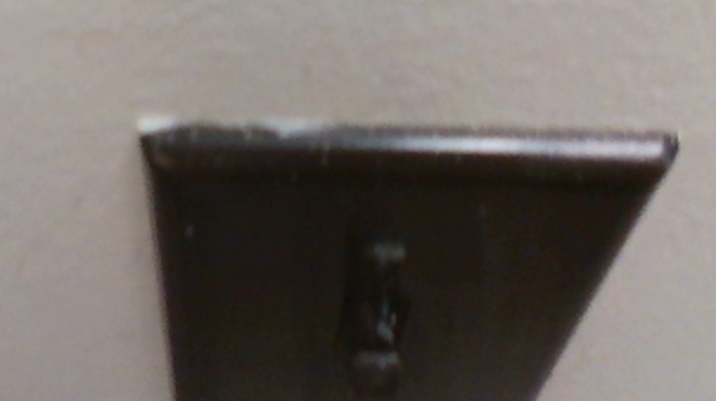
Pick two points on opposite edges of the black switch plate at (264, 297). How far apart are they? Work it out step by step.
True size ≈ 6.6 cm
Opposite edges: (161, 272), (600, 281)
Apparent size = √((600 − 161)² + (281 − 272)²) = 439 px
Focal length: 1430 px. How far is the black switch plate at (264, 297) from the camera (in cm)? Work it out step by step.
Distance from the camera = focal length × true size ÷ apparent size = 1430 × 6.6 ÷ 439 = 21.5 cm
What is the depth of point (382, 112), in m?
0.191
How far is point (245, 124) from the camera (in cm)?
19.3
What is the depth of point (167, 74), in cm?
18.6
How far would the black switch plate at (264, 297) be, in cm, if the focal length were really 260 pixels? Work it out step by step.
Distance from the camera = focal length × true size ÷ apparent size = 260 × 6.6 ÷ 439 = 3.9 cm
